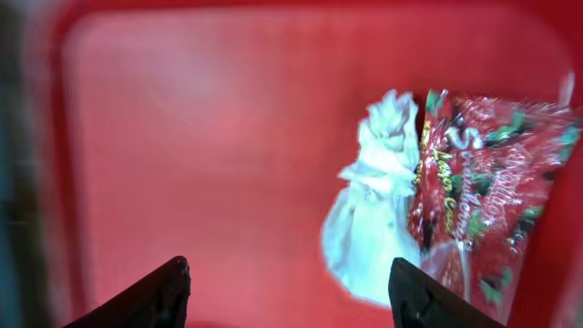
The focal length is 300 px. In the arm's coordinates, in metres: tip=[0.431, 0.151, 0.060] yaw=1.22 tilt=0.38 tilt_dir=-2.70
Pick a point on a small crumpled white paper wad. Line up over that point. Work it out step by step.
Small crumpled white paper wad: at (373, 219)
Where the gripper would land: (322, 210)
Gap right in the image ≈ 0.026 m
Gap up in the image ≈ 0.011 m, ignoring height (the point only appears below the landing spot because of the viewpoint)
Image right, in the arm's axes = (cos(yaw), sin(yaw)) = (cos(1.22), sin(1.22)) = (0.344, 0.939)
Image up, in the arm's axes = (-sin(yaw), cos(yaw)) = (-0.939, 0.344)
Move = gap right × image right + gap up × image up = 0.026 × (0.344, 0.939) + 0.011 × (-0.939, 0.344) = (-0.001, 0.028) m
Goal = tip + move = (0.431, 0.151) + (-0.001, 0.028) = (0.430, 0.179) m
Distance to move = √((-0.001)² + 0.028²) = 0.028 m
Lined up to begin with (within 0.02 m)? 0.028 ≥ 0.02, so no
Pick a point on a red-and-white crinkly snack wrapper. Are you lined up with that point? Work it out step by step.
Red-and-white crinkly snack wrapper: at (474, 173)
Where the gripper would land: (322, 210)
Gap right in the image ≈ 0.065 m
Gap up in the image ≈ 0.027 m
Image right, in the arm's axes = (cos(yaw), sin(yaw)) = (cos(1.22), sin(1.22)) = (0.344, 0.939)
Image up, in the arm's axes = (-sin(yaw), cos(yaw)) = (-0.939, 0.344)
Move = gap right × image right + gap up × image up = 0.065 × (0.344, 0.939) + 0.027 × (-0.939, 0.344) = (-0.003, 0.070) m
Goal = tip + move = (0.431, 0.151) + (-0.003, 0.070) = (0.428, 0.221) m
Distance to move = √((-0.003)² + 0.070²) = 0.070 m
Lined up (within 0.02 m)? 0.070 ≥ 0.02, so no
